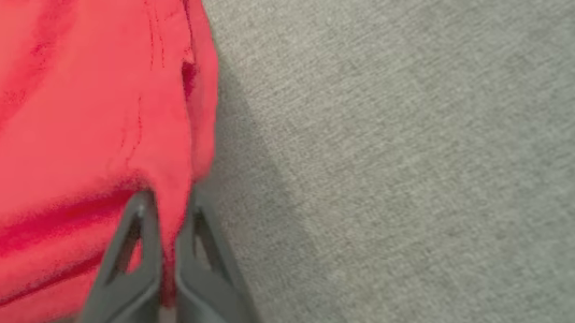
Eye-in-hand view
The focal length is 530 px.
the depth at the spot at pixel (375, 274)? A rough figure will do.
15 cm
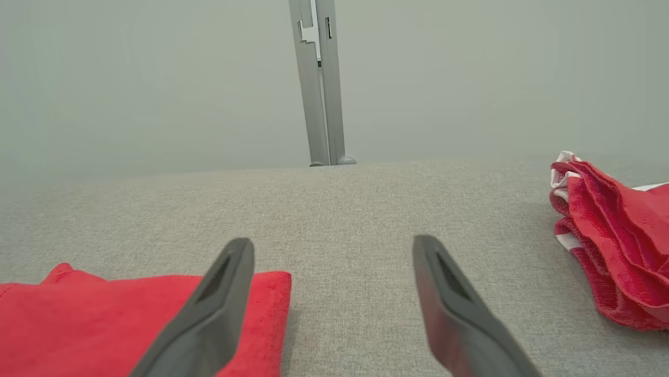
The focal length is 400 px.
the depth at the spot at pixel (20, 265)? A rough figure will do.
35 cm
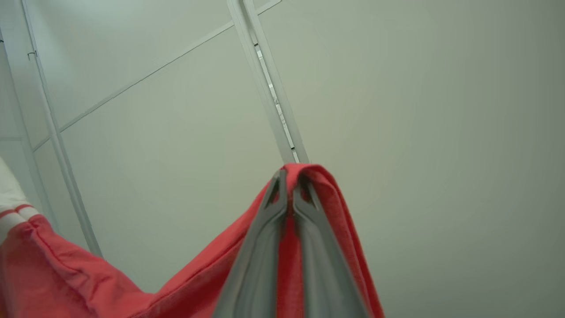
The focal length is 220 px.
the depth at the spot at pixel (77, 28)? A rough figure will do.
85 cm
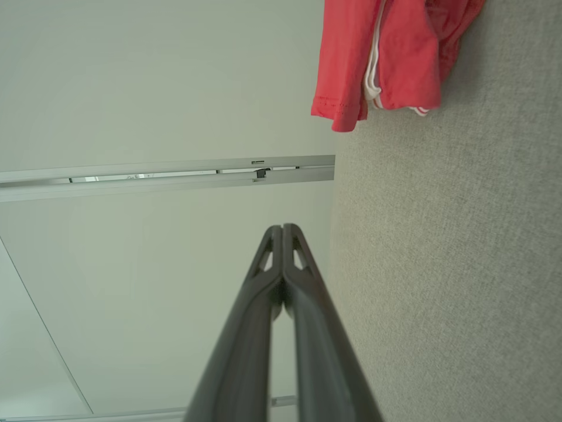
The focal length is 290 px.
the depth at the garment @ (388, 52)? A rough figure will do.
17 cm
